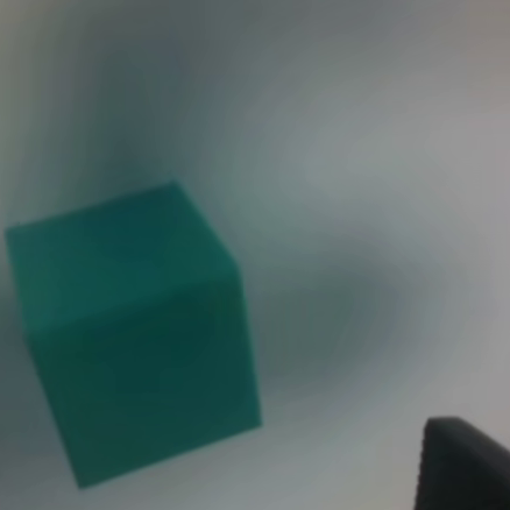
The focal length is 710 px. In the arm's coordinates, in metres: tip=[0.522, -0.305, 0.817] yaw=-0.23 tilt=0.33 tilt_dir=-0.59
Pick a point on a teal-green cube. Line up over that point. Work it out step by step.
Teal-green cube: pixel (128, 284)
Where the gripper would land: (141, 371)
Gap right in the picture ≈ 0.000 m
Gap up in the picture ≈ 0.016 m
Picture right, in the arm's axes = (cos(yaw), sin(yaw)) = (cos(-0.23), sin(-0.23)) = (0.974, -0.228)
Picture up, in the arm's axes = (-sin(yaw), cos(yaw)) = (0.228, 0.974)
Move = gap right × picture right + gap up × picture up = 0.000 × (0.974, -0.228) + 0.016 × (0.228, 0.974) = (0.004, 0.016) m
New position = tip + move = (0.522, -0.305) + (0.004, 0.016) = (0.526, -0.289) m
Length of the move = √(0.004² + 0.016²) = 0.016 m
Lined up before moving (within 0.02 m)? 0.016 < 0.02, so yes
